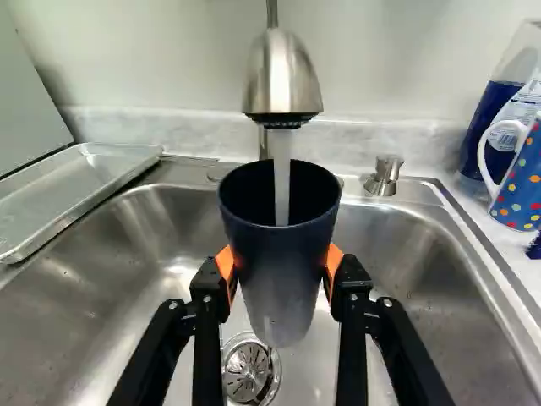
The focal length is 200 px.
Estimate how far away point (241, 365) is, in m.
0.347
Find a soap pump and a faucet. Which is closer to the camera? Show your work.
Soap pump: at (385, 176), depth ≈ 33.3 cm
Faucet: at (284, 76), depth ≈ 11.6 cm
Compare the depths: 11.6 < 33.3
Closer: faucet
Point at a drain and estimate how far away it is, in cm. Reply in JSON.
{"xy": [247, 372], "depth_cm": 33.9}
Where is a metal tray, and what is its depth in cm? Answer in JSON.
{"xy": [76, 182], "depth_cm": 37.8}
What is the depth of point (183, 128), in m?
0.441
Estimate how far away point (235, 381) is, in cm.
33.1
